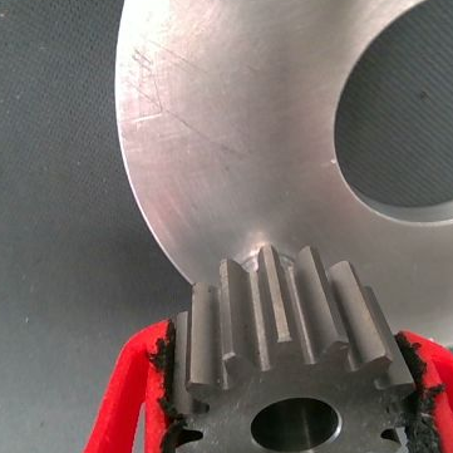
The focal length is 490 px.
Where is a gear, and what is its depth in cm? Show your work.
Location: (295, 382)
Opposite edges: (174, 366), (409, 373)
Span in the image = sqrt((409 - 174)^2 + (373 - 366)^2) = 235 px
Real span ≈ 3.9 cm
Distance from the camera = focal length * real span / span in the image = 490 * 3.9 / 235 = 8.1 cm
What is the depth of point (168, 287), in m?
0.128
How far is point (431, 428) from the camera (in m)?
0.076
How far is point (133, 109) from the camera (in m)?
0.096
